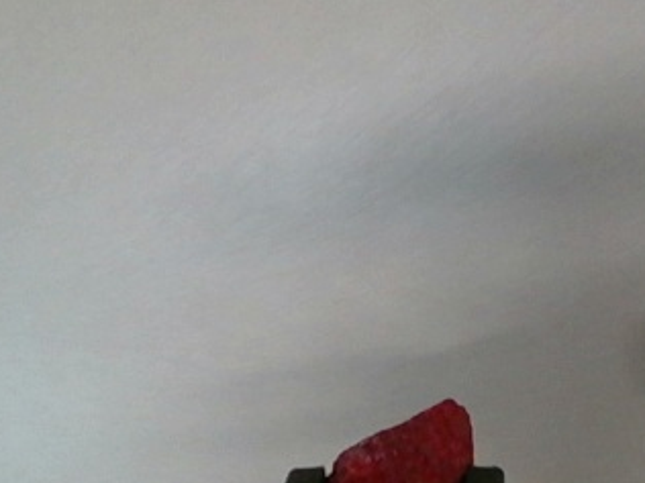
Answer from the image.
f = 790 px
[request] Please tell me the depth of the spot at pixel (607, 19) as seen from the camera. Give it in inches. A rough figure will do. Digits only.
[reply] 7
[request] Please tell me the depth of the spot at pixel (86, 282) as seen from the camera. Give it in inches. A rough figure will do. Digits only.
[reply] 13
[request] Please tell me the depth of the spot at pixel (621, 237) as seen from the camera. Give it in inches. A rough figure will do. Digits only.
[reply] 8
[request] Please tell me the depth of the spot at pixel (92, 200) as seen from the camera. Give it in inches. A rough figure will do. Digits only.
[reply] 13
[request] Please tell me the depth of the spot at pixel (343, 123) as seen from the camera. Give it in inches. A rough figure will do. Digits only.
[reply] 10
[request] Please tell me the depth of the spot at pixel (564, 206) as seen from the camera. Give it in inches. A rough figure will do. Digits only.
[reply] 8
